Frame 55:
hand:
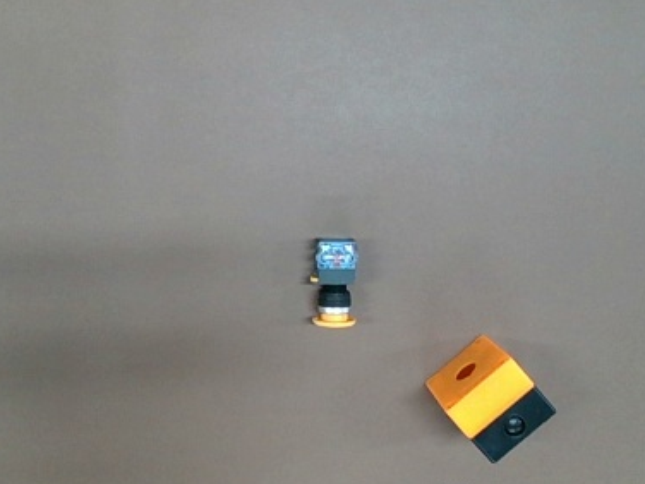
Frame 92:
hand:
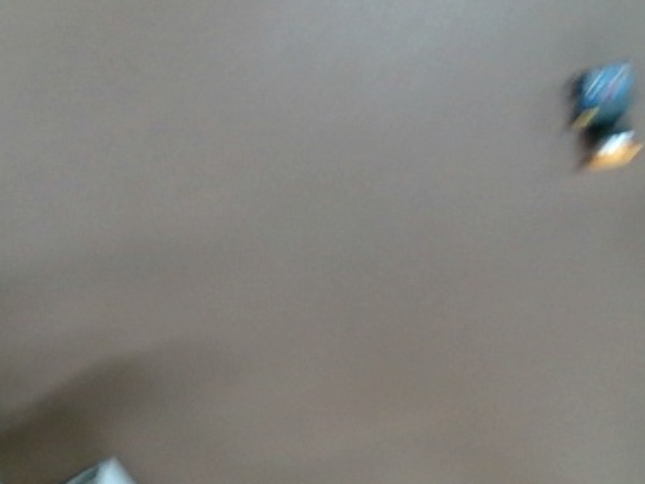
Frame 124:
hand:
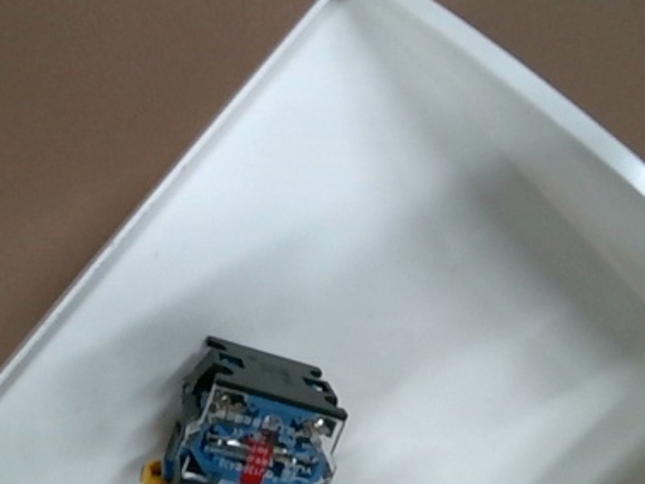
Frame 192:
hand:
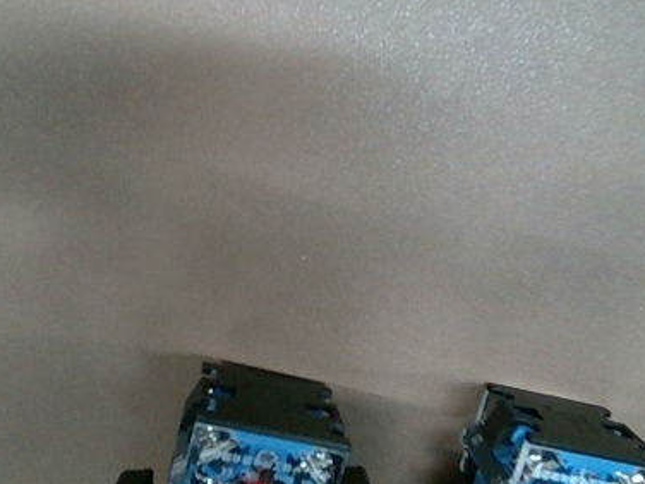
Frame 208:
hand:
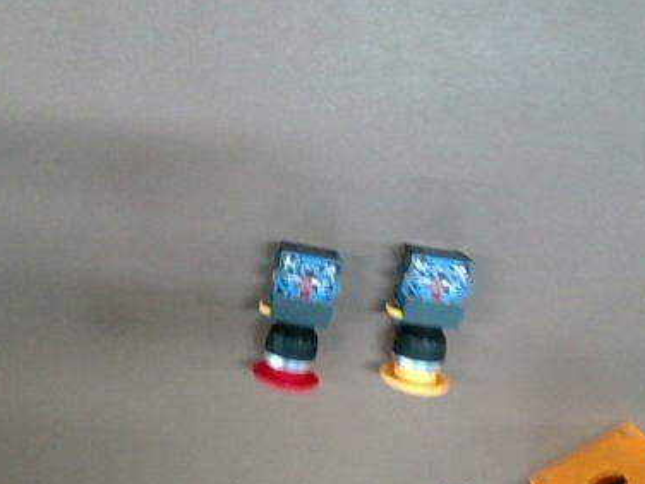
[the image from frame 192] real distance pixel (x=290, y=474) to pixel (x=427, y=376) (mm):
42
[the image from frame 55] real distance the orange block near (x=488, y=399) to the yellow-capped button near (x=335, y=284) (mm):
159
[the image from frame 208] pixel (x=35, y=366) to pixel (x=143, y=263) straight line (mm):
90
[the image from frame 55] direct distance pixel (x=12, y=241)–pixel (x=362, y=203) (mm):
312
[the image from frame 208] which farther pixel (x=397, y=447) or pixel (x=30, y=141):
pixel (x=397, y=447)
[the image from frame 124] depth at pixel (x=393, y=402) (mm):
195
